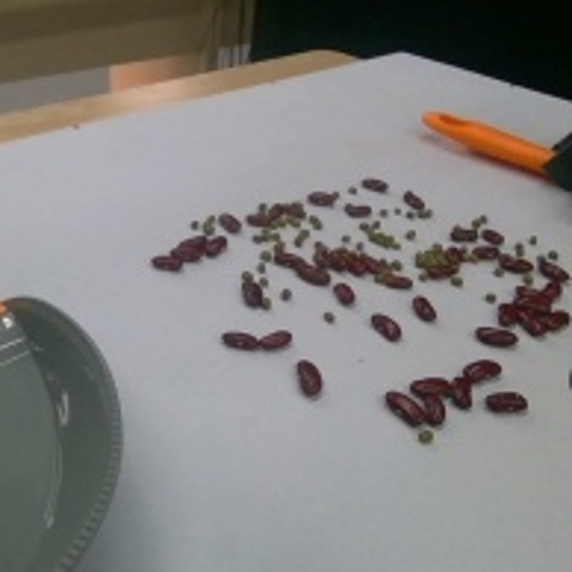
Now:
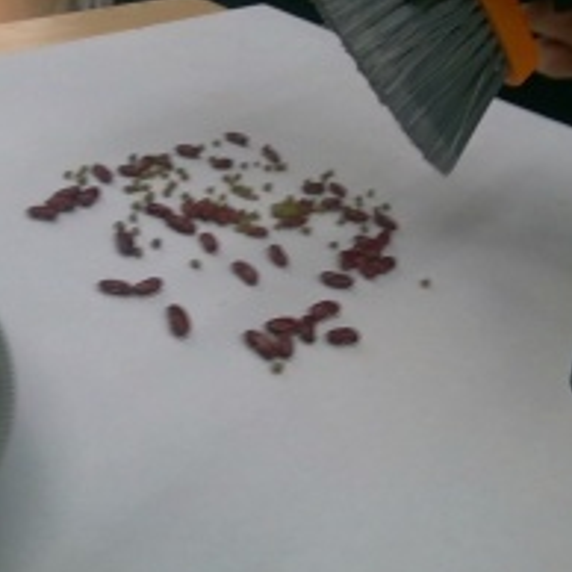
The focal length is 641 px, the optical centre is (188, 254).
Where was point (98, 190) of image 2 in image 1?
[225, 240]
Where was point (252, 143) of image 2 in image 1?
[391, 189]
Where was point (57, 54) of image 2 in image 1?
[188, 111]
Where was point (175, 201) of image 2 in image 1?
[307, 251]
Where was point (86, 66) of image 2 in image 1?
[217, 120]
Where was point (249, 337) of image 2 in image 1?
[390, 400]
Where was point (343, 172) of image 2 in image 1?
[498, 218]
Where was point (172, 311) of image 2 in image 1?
[302, 367]
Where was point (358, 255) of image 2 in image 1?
[521, 309]
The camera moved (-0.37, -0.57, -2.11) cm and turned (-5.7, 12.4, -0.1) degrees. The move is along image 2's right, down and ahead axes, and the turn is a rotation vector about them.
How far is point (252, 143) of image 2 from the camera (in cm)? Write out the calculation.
Same point in image 1: (391, 189)
Lens distortion: small
With the camera's turn undone = (391, 189) rotated by (5.7, -12.4, 0.1) degrees = (248, 128)
Shift in y = 128 - 143 = -15 px
Pixels from centre = 128 - 254 = -126 px
Depth = (focal length * move down - pixels from centre * move ahead) / shift = (641 * (-0.57) - (-126) * (-2.11)) / (-15) = (-365.37 - 265.86) / (-15) = -631.23 / (-15) = 42.1 cm
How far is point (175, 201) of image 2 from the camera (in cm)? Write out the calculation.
Same point in image 1: (307, 251)
Lens distortion: small
With the camera's turn undone = (307, 251) rotated by (5.7, -12.4, 0.1) degrees = (167, 187)
Shift in y = 187 - 201 = -14 px
Pixels from centre = 187 - 254 = -67 px
Depth = (focal length * move down - pixels from centre * move ahead) / shift = (641 * (-0.57) - (-67) * (-2.11)) / (-14) = (-365.37 - 141.37) / (-14) = -506.74 / (-14) = 36.2 cm
